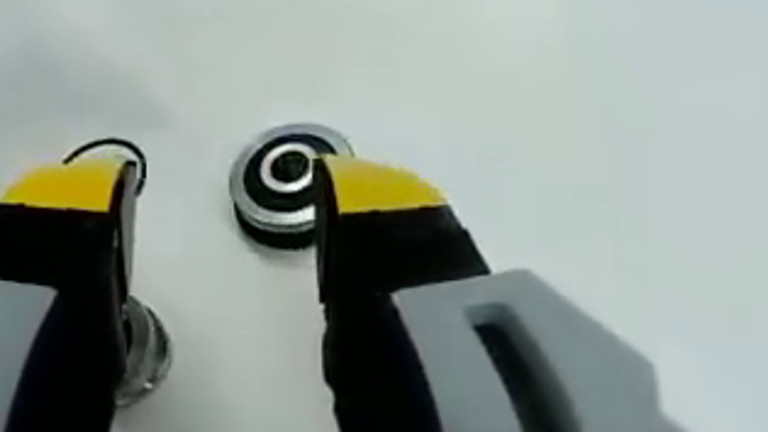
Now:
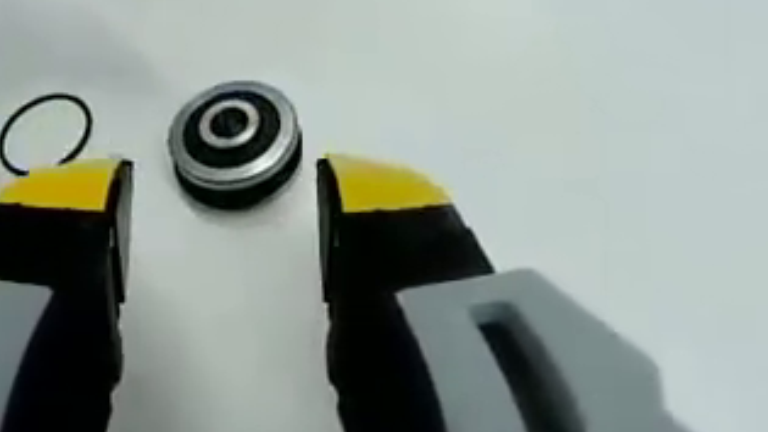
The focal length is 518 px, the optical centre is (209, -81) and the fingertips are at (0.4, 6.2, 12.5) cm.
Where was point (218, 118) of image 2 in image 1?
[278, 162]
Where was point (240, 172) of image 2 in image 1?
[303, 215]
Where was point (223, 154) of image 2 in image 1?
[285, 199]
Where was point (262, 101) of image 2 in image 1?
[320, 143]
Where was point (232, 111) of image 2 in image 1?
[292, 154]
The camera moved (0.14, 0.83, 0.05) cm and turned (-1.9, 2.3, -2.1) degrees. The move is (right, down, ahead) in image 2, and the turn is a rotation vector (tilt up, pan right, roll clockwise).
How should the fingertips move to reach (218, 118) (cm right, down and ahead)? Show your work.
Match in image 1: (278, 162)
Lens distortion: too large to triangulate
Estimated depth: about 15.7 cm
Right of the camera: about 0.3 cm
Down from the camera: about 6.3 cm
Offset = (right, down, depth) - fingertips = (0.3, 6.3, 15.7) - (0.4, 6.2, 12.5) = (-0.1, 0.1, 3.2) cm
Between the fingers? no
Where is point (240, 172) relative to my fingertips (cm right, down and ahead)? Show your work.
Match in image 1: (303, 215)
Lens distortion: too large to triangulate
Estimated depth: about 13.9 cm
Right of the camera: about 0.9 cm
Down from the camera: about 7.4 cm
Offset = (right, down, depth) - fingertips = (0.9, 7.4, 13.9) - (0.4, 6.2, 12.5) = (0.5, 1.2, 1.4) cm
Between the fingers? maybe
